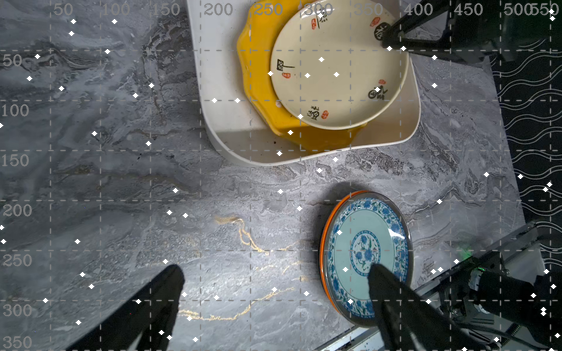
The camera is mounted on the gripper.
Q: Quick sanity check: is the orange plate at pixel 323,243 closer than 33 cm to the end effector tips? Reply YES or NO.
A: YES.
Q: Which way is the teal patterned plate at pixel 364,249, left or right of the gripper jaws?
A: Right.
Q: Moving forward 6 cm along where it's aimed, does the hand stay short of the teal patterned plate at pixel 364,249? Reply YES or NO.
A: YES.
